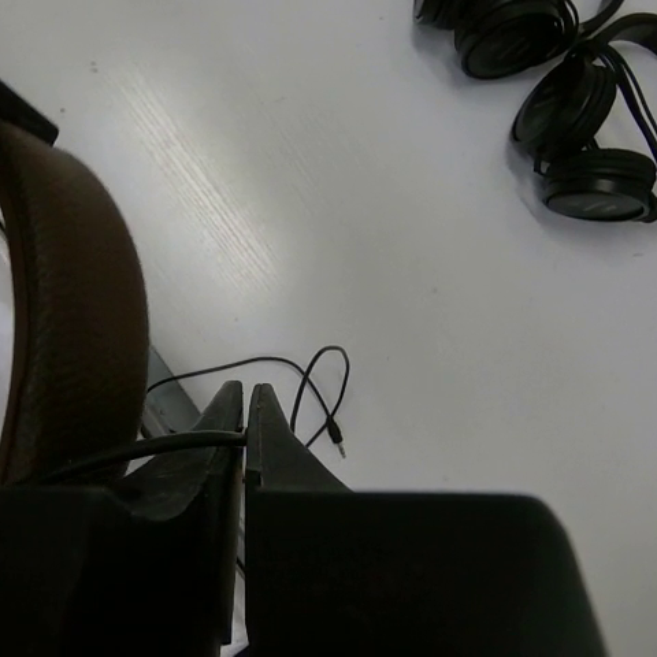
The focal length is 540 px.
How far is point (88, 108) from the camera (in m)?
0.399
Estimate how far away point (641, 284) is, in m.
0.409
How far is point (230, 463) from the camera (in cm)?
8.8
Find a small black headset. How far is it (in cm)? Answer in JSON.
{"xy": [593, 184], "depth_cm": 35.0}
